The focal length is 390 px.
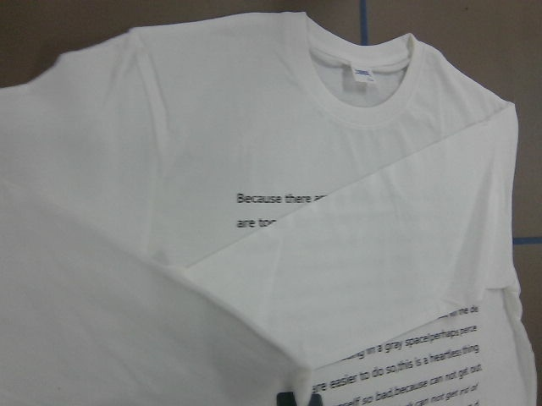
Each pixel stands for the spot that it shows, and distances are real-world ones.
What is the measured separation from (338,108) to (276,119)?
0.256 feet

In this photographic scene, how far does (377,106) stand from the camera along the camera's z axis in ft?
1.467

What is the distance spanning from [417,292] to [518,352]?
0.195 m

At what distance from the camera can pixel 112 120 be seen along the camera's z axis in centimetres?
31.6

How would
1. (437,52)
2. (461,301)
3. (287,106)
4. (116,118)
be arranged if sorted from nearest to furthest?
(116,118) → (287,106) → (461,301) → (437,52)

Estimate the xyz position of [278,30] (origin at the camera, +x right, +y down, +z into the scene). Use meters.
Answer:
(0.007, -0.177, 0.397)

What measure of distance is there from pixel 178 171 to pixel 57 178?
0.091 m

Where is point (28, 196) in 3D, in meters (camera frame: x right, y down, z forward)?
(-0.176, -0.006, 0.284)

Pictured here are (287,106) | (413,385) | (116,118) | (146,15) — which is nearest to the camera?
(116,118)

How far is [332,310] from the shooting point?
0.389 metres

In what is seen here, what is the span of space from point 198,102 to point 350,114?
169mm

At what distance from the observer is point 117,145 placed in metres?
0.316

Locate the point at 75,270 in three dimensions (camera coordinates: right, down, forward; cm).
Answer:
(-14.4, 4.8, 29.0)

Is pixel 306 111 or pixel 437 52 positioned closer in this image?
pixel 306 111

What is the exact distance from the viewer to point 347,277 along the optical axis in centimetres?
40.2

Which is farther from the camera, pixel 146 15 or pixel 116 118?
pixel 146 15

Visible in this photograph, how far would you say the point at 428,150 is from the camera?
477 mm

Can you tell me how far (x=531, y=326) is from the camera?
530 mm

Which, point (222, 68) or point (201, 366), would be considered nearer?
point (201, 366)

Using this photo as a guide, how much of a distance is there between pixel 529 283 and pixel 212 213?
0.461 m

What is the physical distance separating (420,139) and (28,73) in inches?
15.87

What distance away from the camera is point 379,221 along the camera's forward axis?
42.9 centimetres

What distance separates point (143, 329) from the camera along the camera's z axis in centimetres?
30.5
